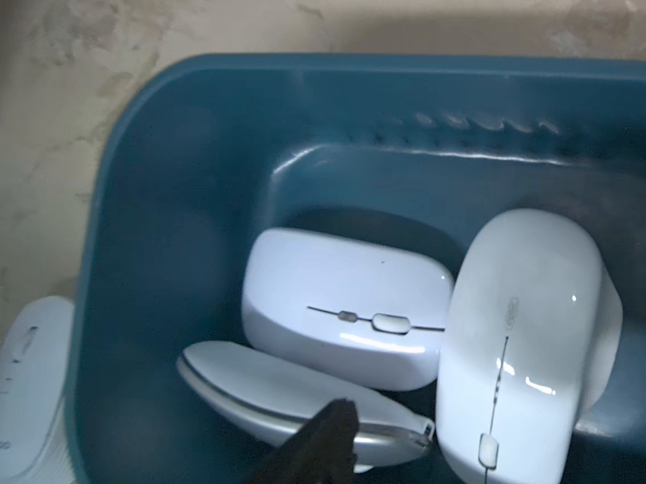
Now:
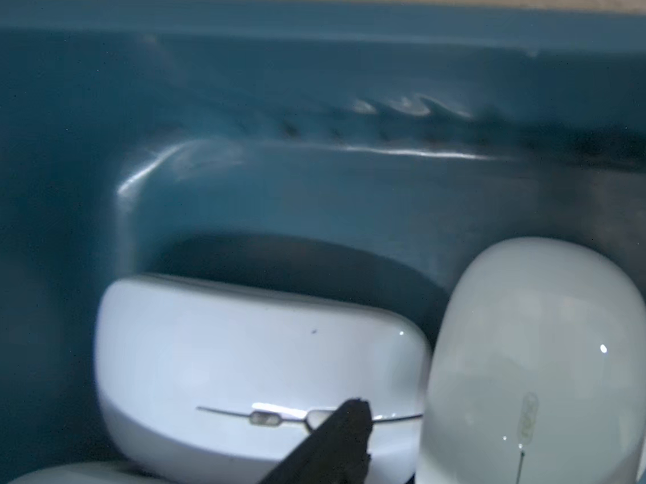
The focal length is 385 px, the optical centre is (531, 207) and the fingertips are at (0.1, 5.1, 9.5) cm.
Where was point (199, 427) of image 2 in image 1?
[305, 322]
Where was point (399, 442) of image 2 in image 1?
[430, 345]
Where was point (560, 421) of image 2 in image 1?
[533, 320]
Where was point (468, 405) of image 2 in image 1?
[474, 307]
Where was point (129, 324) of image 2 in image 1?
[271, 256]
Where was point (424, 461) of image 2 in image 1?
[444, 349]
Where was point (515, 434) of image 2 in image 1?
[503, 327]
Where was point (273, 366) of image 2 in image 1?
[356, 283]
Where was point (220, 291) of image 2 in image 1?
[328, 236]
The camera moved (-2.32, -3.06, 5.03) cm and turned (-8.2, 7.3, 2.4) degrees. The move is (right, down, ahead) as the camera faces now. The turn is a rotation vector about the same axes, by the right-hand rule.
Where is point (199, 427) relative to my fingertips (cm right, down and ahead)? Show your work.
Same point in image 1: (305, 322)
Lens distortion: small
Without the rotation = (305, 322) rotated by (8.2, -7.3, -2.4) degrees = (247, 282)
Parallax in y = 282 - 427 = -145 px
Pixels from centre = 282 - 207 = 75 px
Depth = (focal length × move down - pixels from centre × move ahead) / parallax = (385 × (-3.06) - 75 × 5.03) / (-145) = (-1178.1 - 377.25) / (-145) = -1555.35 / (-145) = 10.7 cm
Right of the camera ≈ -9.2 cm
Down from the camera ≈ 5.7 cm
From the fingertips = (right, down, depth) - fingertips = (-9.2, 5.7, 10.7) - (0.1, 5.1, 9.5) = (-9.3, 0.6, 1.2) cm
Between the fingers? no
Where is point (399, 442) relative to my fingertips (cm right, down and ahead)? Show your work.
Same point in image 1: (430, 345)
Lens distortion: small
Without the rotation = (430, 345) rotated by (8.2, -7.3, -2.4) degrees = (386, 295)
Parallax in y = 295 - 442 = -147 px
Pixels from centre = 295 - 207 = 88 px
Depth = (focal length × move down - pixels from centre × move ahead) / parallax = (385 × (-3.06) - 88 × 5.03) / (-147) = (-1178.1 - 442.64) / (-147) = -1620.74 / (-147) = 11.0 cm
Right of the camera ≈ -3.8 cm
Down from the camera ≈ 6.3 cm
From the fingertips = (right, down, depth) - fingertips = (-3.8, 6.3, 11.0) - (0.1, 5.1, 9.5) = (-3.9, 1.2, 1.5) cm
Between the fingers? maybe
